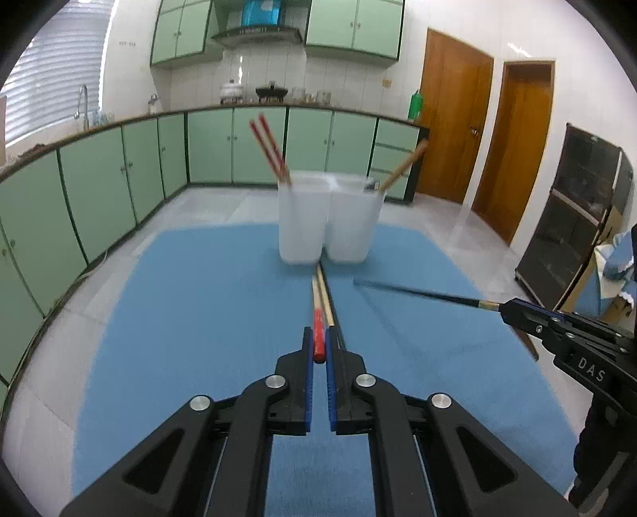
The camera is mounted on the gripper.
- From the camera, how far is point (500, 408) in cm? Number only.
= 18.8
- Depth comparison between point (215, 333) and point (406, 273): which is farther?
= point (406, 273)
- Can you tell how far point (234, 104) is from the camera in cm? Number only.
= 159.1
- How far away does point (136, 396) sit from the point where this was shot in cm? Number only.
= 16.6
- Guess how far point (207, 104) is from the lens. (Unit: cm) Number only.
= 195.0
